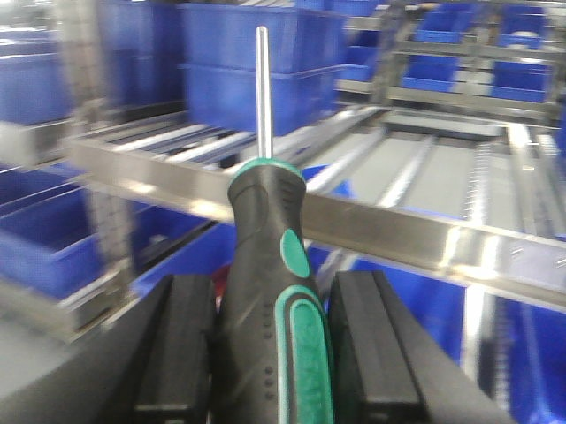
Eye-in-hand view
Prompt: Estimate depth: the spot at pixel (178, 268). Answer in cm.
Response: 127.0 cm, roughly.

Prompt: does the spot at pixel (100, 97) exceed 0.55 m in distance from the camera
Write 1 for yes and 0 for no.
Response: 1

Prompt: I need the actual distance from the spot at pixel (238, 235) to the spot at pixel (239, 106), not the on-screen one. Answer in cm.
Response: About 110.8 cm apart.

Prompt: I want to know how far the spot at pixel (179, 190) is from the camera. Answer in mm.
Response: It's 849 mm away.

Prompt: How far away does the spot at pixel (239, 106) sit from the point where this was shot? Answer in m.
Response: Its depth is about 1.196 m.

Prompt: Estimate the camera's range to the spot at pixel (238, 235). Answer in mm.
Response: The camera is 120 mm from the spot at pixel (238, 235).

